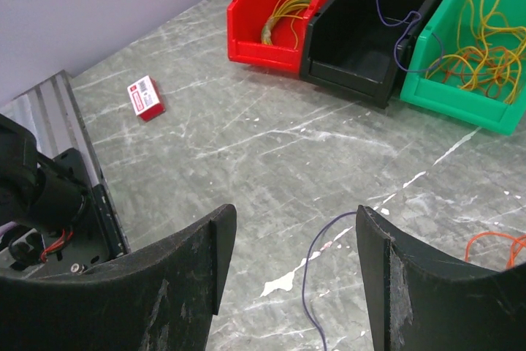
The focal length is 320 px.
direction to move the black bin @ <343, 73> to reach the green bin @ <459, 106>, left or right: right
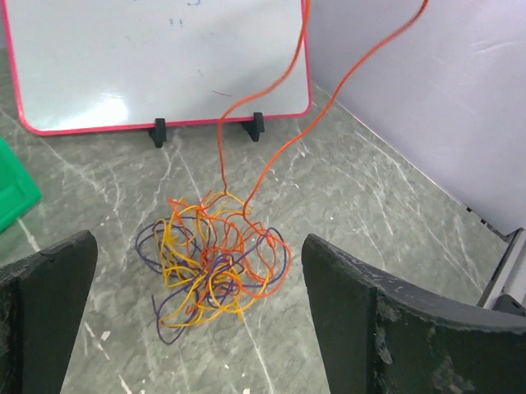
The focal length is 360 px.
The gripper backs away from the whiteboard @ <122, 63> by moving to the right.
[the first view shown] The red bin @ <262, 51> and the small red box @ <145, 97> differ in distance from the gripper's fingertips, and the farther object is the small red box.
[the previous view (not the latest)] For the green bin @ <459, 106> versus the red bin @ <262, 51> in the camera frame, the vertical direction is down.
